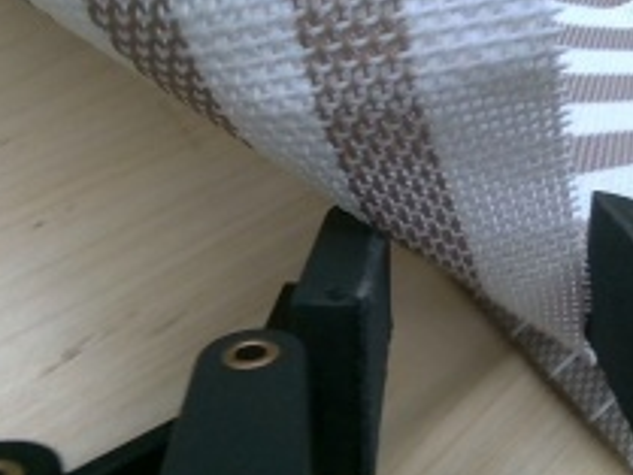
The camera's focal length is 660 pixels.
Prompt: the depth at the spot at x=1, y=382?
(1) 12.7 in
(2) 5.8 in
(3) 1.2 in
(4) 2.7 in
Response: 2

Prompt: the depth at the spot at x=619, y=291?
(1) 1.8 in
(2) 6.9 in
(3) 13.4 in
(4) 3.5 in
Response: 4

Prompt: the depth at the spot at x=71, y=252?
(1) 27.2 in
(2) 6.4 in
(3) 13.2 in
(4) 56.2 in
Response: 2

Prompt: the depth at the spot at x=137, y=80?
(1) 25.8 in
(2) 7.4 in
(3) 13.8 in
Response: 2

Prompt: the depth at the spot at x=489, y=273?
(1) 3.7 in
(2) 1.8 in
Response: 1

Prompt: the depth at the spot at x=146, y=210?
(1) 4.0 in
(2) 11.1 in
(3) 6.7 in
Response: 3

